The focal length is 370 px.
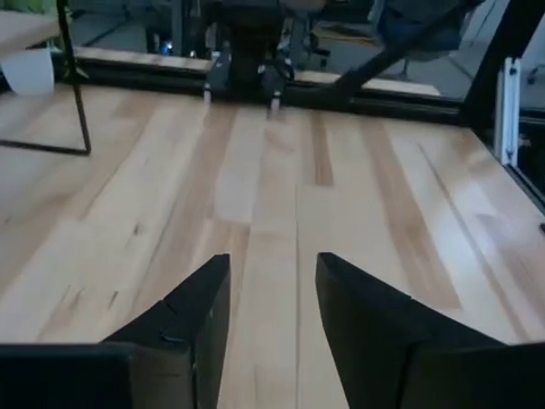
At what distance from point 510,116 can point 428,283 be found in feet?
1.129

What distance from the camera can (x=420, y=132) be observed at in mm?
578

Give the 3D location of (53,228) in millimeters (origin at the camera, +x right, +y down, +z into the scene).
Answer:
(-202, 23, 322)

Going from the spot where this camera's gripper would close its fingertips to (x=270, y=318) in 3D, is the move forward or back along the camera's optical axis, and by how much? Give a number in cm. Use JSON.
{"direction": "forward", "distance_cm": 16.9}

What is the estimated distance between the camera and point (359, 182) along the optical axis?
445 mm

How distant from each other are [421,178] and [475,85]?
0.223 m

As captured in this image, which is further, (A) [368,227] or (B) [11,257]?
(A) [368,227]

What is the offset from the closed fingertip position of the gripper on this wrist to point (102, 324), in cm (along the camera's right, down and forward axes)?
(-12.4, 6.6, 14.4)

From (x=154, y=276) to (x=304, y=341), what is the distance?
12.9cm

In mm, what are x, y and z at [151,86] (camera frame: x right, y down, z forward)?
(-201, -194, 595)

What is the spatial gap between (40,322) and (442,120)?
60.7cm

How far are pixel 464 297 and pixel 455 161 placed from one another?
0.250 meters

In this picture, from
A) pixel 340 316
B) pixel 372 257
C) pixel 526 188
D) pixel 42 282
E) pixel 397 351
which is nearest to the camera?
pixel 397 351

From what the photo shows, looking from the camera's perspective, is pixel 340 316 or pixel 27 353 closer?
pixel 27 353

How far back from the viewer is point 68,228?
12.80 inches

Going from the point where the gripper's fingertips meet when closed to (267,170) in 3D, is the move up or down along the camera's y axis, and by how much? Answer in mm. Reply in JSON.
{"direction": "up", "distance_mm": 60}

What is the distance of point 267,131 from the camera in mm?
528

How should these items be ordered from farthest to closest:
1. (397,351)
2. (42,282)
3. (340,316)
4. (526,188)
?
(526,188), (42,282), (340,316), (397,351)

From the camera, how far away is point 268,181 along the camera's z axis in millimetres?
426

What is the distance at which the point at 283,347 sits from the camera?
0.261 meters

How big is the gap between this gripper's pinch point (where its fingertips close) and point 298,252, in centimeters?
23.2

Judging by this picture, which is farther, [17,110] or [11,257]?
[17,110]

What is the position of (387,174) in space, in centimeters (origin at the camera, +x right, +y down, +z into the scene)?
(14.1, -3.7, 46.7)

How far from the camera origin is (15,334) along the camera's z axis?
0.237 meters

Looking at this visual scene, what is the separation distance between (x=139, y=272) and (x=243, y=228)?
106mm

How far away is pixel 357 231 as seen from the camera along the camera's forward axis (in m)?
0.373

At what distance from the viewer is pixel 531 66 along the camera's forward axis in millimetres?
3387
